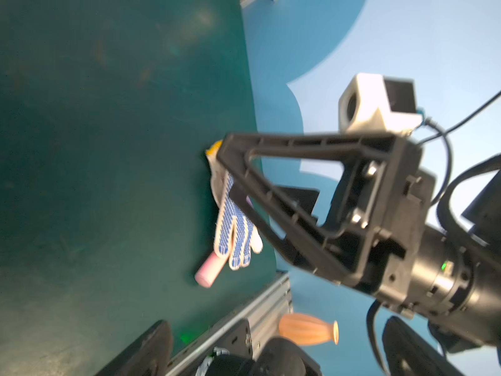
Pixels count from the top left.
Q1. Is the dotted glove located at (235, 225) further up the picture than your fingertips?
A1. Yes

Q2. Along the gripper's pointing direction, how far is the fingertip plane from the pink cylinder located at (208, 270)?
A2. 6 inches

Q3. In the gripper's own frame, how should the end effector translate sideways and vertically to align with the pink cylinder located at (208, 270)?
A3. 4 inches left; 5 inches down

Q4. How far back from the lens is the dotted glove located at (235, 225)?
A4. 13 inches

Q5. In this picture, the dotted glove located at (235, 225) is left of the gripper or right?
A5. Left

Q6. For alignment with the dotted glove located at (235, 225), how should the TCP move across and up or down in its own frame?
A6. 3 inches left; 4 inches down

